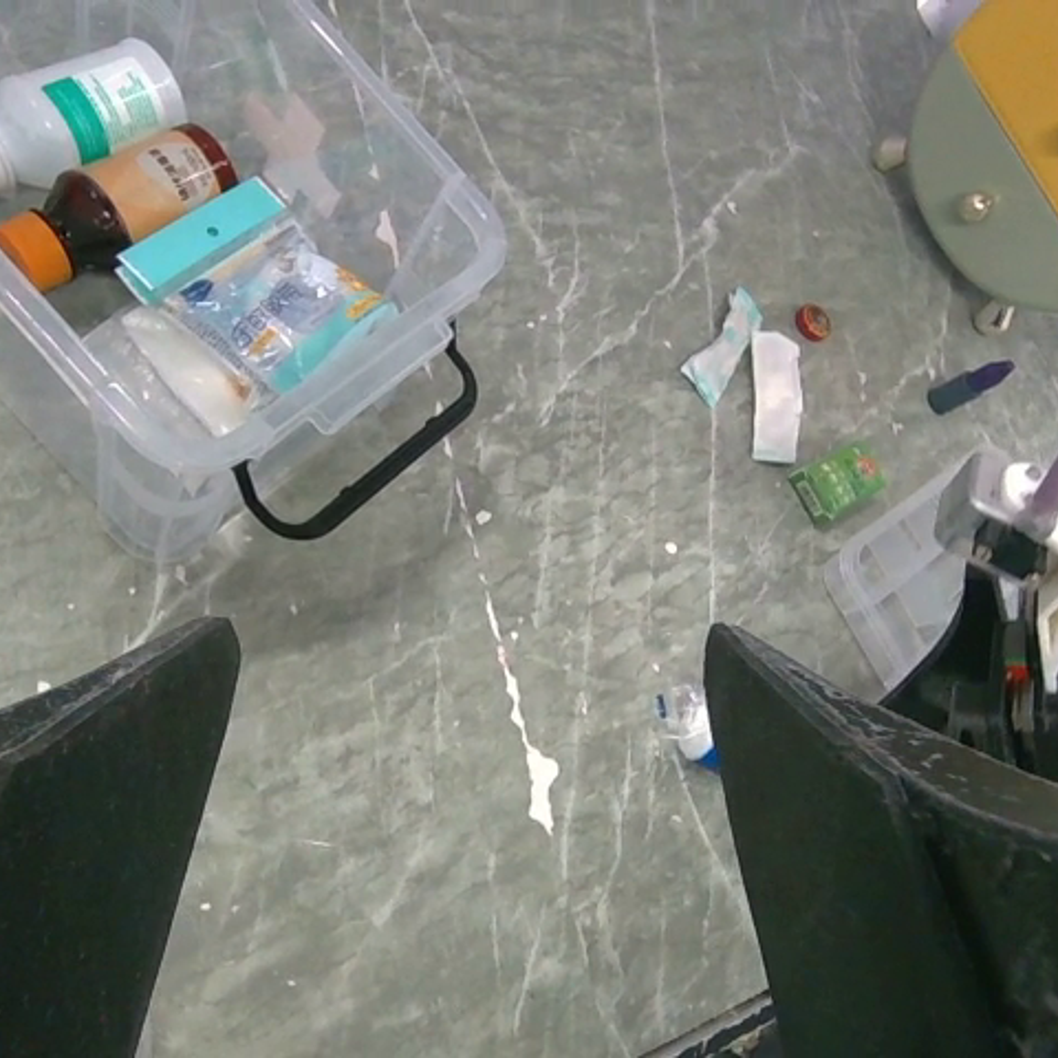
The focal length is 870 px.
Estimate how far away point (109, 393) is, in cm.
24.6
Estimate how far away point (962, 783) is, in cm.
7.9
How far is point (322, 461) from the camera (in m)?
0.400
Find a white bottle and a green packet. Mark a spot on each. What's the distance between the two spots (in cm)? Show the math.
White bottle: pixel (54, 113), depth: about 34.6 cm
Green packet: pixel (836, 483), depth: about 51.7 cm
Gap across the image: about 40.8 cm
Depth gap = 51.7 - 34.6 = 17.1 cm
Straight-line distance = sqrt(gap across the image^2 + depth gap^2) = sqrt(40.8^2 + 17.1^2) = 44.2 cm
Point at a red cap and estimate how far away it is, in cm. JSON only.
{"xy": [812, 325], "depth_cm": 57.5}
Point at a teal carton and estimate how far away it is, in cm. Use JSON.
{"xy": [201, 241], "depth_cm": 36.1}
